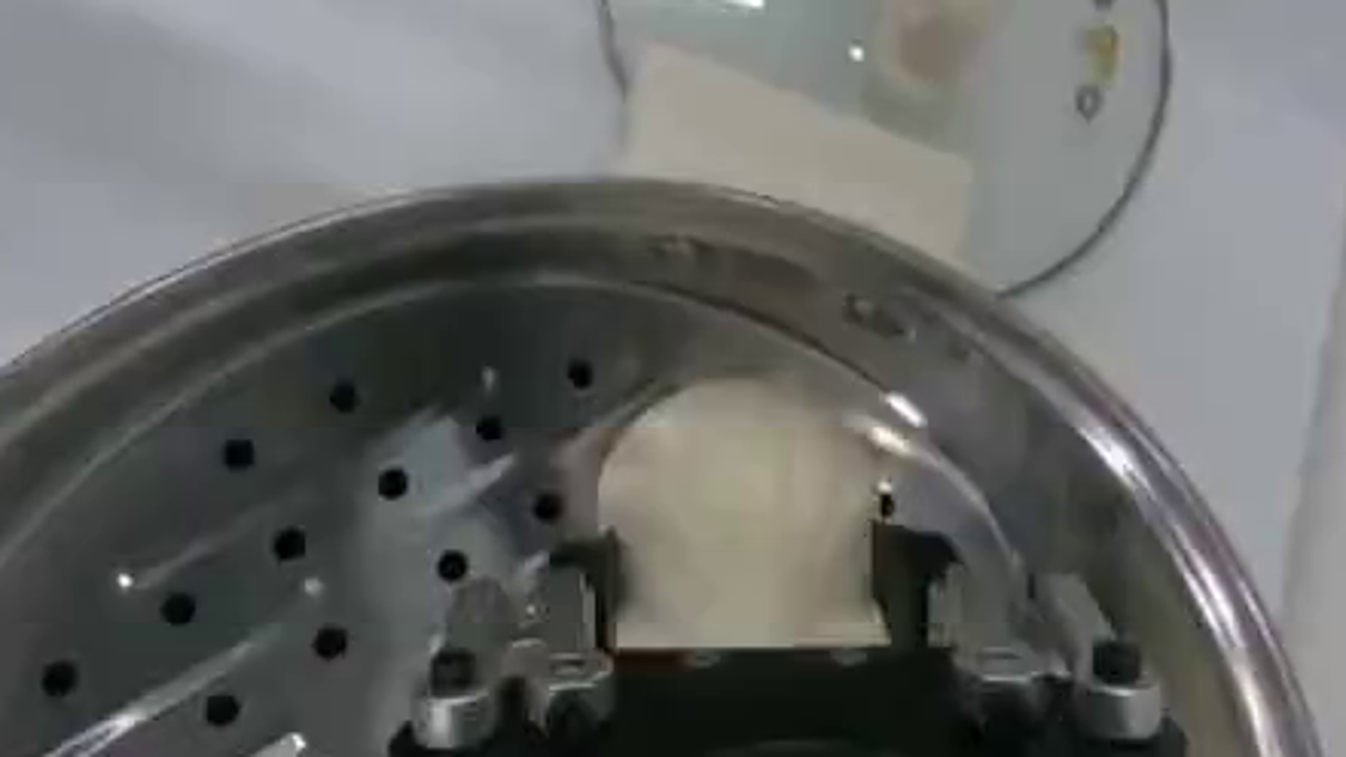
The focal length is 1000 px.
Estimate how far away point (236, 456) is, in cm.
21.4
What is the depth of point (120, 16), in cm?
36.0
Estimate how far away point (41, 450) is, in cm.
17.9
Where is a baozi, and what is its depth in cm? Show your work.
Location: (743, 508)
Edges: (596, 515), (874, 510)
Span in pixels = sqrt((874 - 596)^2 + (515 - 510)^2) = 278 px
Real span ≈ 5.5 cm
Distance = focal length * real span / span in pixels = 1000 * 5.5 / 278 = 19.8 cm
